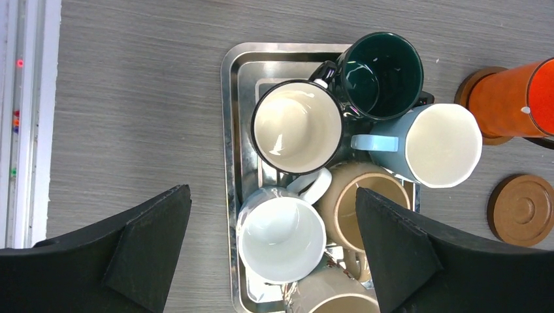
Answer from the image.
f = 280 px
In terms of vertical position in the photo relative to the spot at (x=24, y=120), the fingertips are further down.
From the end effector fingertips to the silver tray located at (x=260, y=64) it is 238 millimeters.
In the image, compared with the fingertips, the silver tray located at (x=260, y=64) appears higher.
